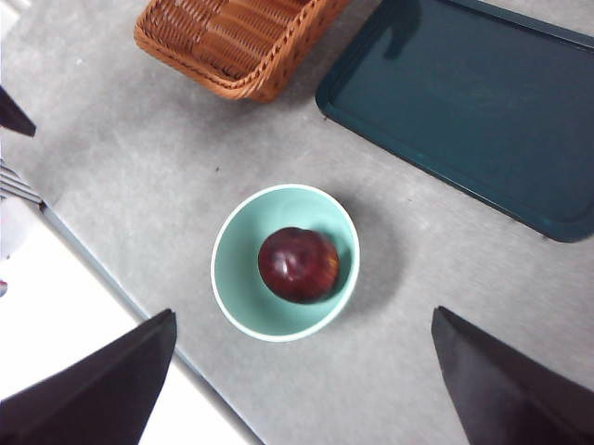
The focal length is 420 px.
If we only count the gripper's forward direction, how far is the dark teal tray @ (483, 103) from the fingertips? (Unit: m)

0.261m

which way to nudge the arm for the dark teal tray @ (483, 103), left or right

right

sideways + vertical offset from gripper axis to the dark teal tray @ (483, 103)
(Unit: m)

right: 0.150m, up: 0.037m

